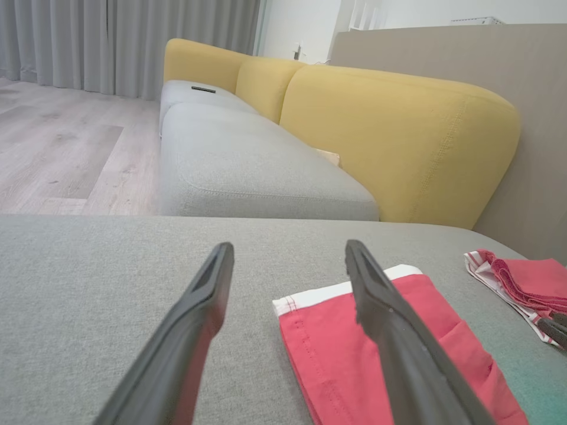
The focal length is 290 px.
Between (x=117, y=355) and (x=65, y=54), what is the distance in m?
3.767

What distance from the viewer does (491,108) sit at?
0.707 meters

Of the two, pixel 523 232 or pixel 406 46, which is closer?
pixel 523 232

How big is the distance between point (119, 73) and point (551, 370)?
3872mm

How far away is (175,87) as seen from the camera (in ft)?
6.662

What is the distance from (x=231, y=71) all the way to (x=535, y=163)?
8.090 feet

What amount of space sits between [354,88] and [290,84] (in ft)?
2.020

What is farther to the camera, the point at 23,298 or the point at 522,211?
the point at 522,211

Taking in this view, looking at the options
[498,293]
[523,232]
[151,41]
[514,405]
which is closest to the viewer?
[514,405]

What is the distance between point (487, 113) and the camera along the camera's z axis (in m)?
0.704

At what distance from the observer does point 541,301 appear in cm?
33.8

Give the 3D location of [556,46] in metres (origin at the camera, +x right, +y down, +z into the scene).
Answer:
(0.723, -0.443, 0.732)

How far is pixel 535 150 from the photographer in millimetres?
763

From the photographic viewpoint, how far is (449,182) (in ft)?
2.477

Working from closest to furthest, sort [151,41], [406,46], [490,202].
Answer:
[490,202] → [406,46] → [151,41]

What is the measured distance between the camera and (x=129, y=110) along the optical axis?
2.668 metres

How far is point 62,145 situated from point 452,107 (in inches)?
71.12

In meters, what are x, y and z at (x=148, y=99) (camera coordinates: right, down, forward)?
(-1.531, -1.285, 3.326)

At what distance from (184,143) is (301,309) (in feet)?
2.390

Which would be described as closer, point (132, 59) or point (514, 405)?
point (514, 405)

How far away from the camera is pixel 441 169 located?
73.4cm

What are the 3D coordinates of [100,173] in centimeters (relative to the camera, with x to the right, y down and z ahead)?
(-85.1, -18.2, 134.6)

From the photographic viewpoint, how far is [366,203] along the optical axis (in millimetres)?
800
